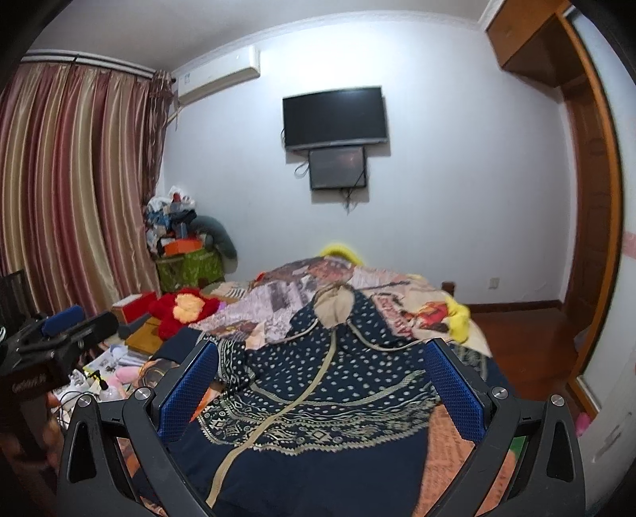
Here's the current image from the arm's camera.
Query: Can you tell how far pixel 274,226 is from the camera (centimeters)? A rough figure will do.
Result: Approximately 187 centimeters.
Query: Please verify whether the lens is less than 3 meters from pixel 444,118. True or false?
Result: true
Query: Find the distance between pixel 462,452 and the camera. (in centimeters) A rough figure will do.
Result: That's 19 centimeters.
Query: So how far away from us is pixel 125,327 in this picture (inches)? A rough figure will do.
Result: Pixel 125,327 sits about 37 inches away.
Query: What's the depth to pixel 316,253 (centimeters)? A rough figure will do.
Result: Its depth is about 186 centimeters.
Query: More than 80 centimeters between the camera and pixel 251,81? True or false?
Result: true
